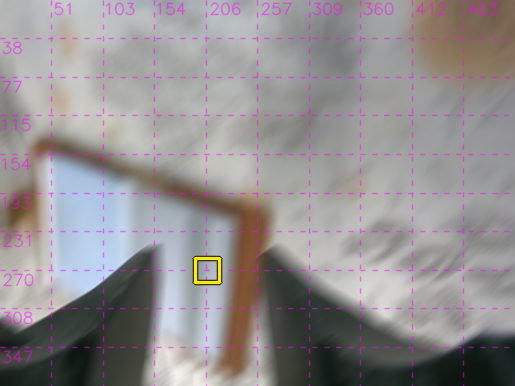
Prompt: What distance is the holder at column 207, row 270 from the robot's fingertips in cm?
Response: About 9.2 cm

